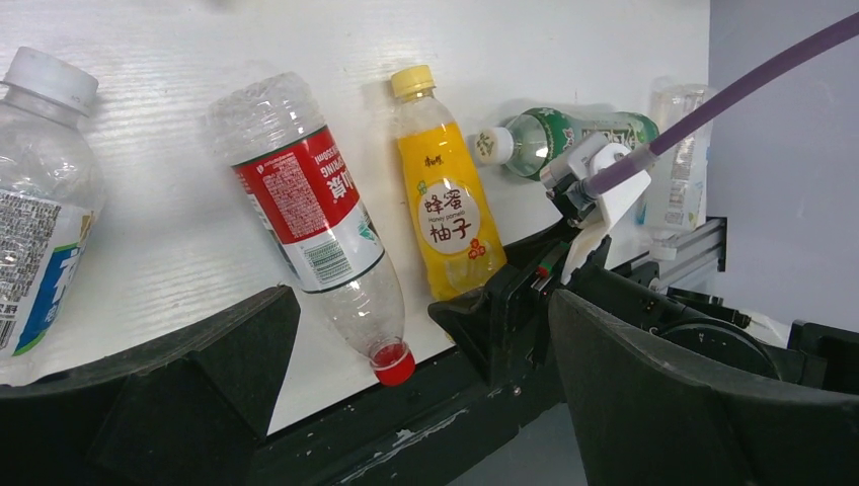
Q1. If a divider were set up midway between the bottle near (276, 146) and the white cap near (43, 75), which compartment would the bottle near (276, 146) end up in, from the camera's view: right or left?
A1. Right

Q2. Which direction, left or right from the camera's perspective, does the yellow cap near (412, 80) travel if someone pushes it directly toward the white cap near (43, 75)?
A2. Left

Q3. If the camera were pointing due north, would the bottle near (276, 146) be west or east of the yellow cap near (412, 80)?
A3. West

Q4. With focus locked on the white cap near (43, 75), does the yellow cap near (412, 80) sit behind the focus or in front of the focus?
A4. Behind the focus

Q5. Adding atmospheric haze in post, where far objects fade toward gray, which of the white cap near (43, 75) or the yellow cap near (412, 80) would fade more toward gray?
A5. The yellow cap

